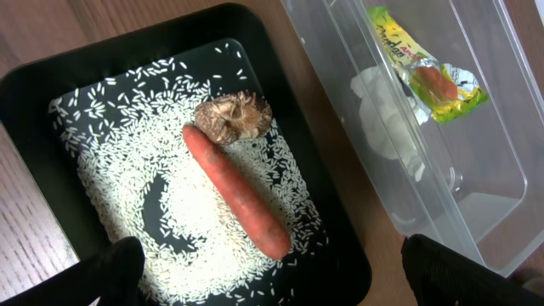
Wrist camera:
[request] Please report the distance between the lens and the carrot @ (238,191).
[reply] Maybe 22.2 cm.
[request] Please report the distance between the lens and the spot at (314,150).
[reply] Maybe 23.8 cm.
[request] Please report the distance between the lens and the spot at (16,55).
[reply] Maybe 20.5 cm.
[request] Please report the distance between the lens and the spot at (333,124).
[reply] Maybe 27.9 cm.
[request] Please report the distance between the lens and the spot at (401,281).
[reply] Maybe 29.9 cm.
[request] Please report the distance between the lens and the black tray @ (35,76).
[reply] Maybe 18.2 cm.
